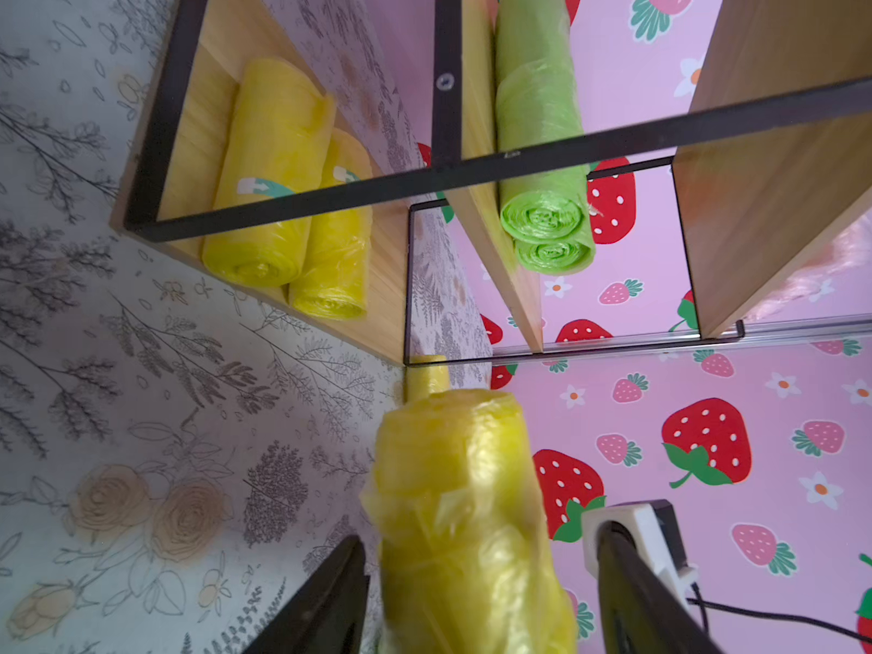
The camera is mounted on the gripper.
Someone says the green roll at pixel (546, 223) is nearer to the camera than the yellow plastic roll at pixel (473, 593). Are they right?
no
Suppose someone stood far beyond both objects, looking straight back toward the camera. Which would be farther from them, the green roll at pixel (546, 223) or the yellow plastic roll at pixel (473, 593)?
the yellow plastic roll
